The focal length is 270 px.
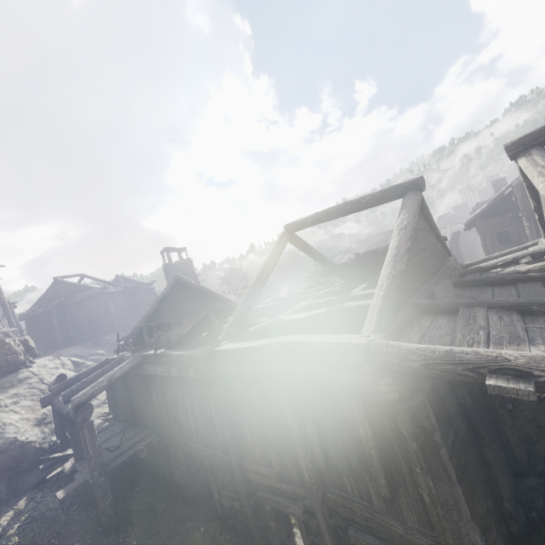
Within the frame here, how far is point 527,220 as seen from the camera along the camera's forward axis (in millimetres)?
16625

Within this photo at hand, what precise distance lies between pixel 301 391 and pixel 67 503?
1202cm

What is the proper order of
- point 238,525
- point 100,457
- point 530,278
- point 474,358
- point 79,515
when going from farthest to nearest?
point 79,515 > point 100,457 > point 238,525 > point 530,278 > point 474,358

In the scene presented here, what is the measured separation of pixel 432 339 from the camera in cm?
434

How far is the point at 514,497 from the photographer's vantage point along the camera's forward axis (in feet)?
18.1

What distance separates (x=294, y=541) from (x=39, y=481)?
1309 cm

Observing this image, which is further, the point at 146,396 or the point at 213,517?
the point at 146,396

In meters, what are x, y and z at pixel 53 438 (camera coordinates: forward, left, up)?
(13.69, 11.01, -8.36)

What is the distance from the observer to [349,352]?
4.50 m

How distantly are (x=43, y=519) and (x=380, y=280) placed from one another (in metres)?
14.4

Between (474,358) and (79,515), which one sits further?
(79,515)

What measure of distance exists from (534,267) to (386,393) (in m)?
5.31

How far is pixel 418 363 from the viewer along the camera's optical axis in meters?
3.72

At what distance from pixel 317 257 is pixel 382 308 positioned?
7421 mm

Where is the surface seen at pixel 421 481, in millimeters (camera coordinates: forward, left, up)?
(3973, -2166, -3048)

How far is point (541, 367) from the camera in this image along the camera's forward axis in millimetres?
2977

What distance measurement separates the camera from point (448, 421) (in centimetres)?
507

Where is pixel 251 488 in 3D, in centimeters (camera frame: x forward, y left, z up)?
(687, 53, -544)

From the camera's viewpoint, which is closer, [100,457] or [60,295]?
[100,457]

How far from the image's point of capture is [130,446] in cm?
997

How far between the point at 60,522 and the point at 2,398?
25.1 ft

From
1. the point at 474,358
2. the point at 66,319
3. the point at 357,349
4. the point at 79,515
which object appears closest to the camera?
the point at 474,358

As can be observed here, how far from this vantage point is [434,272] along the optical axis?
8.15m
